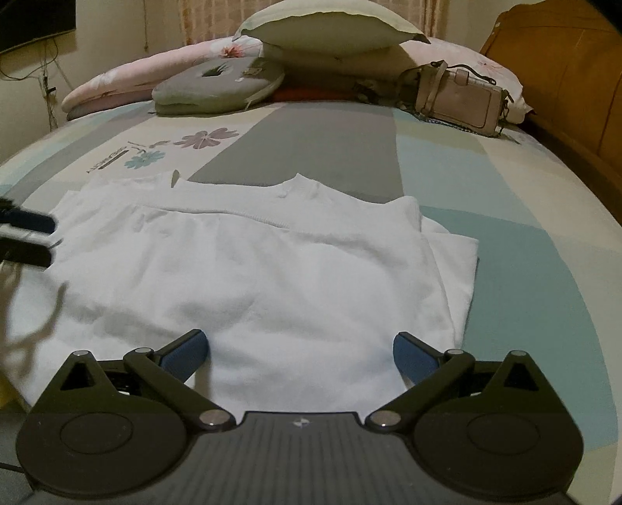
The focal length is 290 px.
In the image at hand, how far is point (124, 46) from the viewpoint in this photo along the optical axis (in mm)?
1540

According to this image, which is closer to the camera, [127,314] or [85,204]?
[127,314]

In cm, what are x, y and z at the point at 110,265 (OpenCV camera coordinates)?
(-14.0, 0.0, 18.1)

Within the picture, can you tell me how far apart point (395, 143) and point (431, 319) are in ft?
1.113

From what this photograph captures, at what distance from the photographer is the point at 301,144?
1.259ft

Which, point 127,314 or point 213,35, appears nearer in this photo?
point 127,314

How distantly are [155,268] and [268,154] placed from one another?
0.239m

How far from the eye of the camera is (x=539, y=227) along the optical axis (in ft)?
0.785

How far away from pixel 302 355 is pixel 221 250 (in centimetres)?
9.5

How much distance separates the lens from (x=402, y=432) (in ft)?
0.171

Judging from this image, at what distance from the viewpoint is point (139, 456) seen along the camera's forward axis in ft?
0.128

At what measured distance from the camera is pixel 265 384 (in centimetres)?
12.5

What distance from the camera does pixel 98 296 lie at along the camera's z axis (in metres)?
0.159

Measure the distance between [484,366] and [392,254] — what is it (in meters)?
0.113

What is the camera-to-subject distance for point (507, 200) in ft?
0.921

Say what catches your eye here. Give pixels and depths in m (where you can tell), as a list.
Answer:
- white garment (248, 272): 0.176 m
- wooden headboard (575, 78)

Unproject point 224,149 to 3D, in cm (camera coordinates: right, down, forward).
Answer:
(-11.0, -16.8, 38.5)
